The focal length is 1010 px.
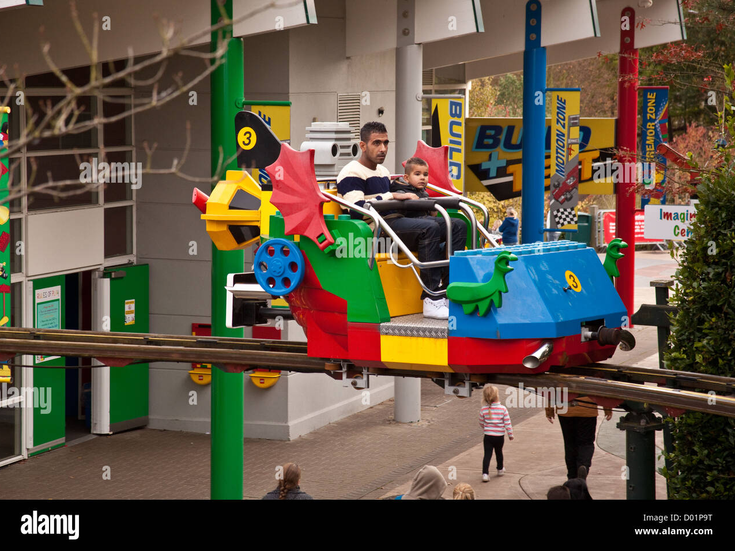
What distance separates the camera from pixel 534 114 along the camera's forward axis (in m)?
16.5

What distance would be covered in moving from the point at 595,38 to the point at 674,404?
1699 centimetres

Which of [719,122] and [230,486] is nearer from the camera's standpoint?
[719,122]

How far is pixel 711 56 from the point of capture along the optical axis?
87.7 feet

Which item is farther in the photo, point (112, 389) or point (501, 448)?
point (112, 389)

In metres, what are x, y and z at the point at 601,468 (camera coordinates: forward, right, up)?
(13.06, 3.04, -2.50)

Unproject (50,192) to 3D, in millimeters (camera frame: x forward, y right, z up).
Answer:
(4409, -1390, 363)

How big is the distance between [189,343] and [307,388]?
21.0ft

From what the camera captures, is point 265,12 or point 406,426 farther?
point 406,426

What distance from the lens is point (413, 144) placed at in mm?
15501

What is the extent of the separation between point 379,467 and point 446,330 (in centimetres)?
694

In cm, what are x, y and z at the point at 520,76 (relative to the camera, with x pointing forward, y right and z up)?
(4885, 744, 964)

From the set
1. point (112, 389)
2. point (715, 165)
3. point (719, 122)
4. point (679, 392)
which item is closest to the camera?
point (679, 392)

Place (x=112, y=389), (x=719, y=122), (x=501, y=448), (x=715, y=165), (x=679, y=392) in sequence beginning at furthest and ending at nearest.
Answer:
(x=112, y=389) > (x=501, y=448) > (x=715, y=165) > (x=719, y=122) > (x=679, y=392)

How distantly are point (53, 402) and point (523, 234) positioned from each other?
772 centimetres

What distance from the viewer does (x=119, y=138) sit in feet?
50.0

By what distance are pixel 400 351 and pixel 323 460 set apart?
7035mm

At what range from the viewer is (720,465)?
7.17 meters

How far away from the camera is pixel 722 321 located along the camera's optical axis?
7123 mm

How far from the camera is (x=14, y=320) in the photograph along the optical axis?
1373 centimetres

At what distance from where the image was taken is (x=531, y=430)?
15.5m

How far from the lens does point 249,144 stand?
8.87 meters

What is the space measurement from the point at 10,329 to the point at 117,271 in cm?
569
